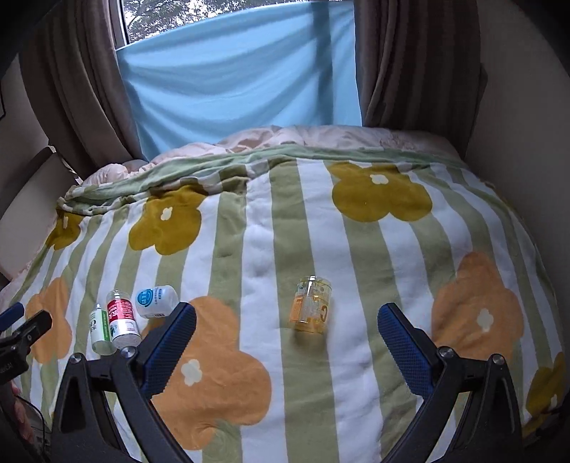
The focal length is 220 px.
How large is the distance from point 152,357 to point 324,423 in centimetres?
29.7

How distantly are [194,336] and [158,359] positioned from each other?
320 mm

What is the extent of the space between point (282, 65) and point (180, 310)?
98.8cm

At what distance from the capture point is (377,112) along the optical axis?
2.431 feet

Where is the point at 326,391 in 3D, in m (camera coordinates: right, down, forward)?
(0.061, 0.222, 0.270)

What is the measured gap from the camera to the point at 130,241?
487 mm

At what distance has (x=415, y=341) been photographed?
74mm

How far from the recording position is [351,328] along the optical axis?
330mm

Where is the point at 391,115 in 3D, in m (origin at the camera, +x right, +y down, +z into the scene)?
(0.436, -0.522, 0.721)

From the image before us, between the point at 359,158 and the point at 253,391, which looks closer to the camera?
the point at 253,391

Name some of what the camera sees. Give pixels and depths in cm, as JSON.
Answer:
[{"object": "cup", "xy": [121, 318], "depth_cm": 32.1}]

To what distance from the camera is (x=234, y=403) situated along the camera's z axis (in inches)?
10.45

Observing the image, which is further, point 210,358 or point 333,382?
point 210,358

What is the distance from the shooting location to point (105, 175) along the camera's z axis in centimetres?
59.9

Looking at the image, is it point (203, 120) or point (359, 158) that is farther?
point (203, 120)

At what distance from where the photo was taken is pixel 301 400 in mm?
264

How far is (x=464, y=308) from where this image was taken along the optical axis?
0.30 metres

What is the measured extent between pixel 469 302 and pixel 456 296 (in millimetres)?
38
